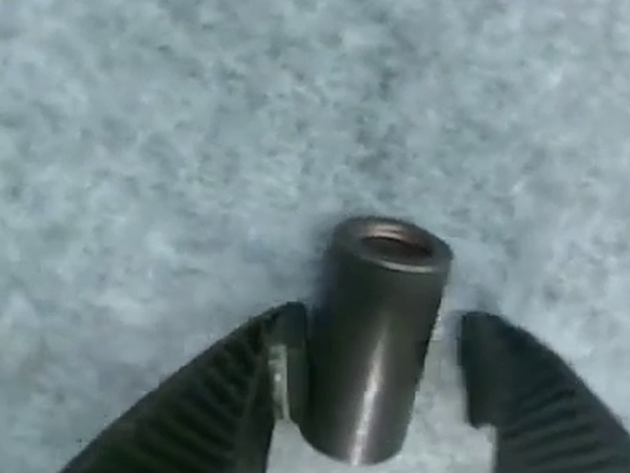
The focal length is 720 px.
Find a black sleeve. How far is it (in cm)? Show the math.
Position in the image: (372, 347)
Edges: (331, 455), (396, 220)
Size in pixels = √((396 - 331)² + (455 - 220)²) = 244 px
Physical size ≈ 3.8 cm
Depth = focal length · physical size / size in pixels = 720 · 3.8 / 244 = 11.2 cm
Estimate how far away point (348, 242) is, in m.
0.108
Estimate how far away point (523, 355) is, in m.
0.109
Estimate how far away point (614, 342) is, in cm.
12.8
